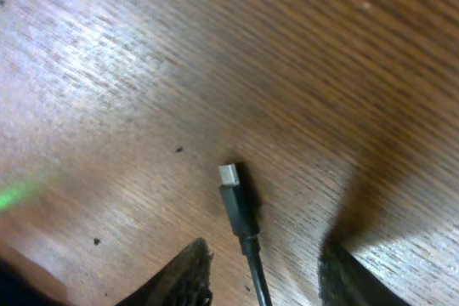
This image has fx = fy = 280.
In the wrist camera image, what side-to-side and up-down translation aligns the tool tip with the small black connector (cm)? Return JSON. Positive means left and down.
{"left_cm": 0.9, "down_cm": -1.7}
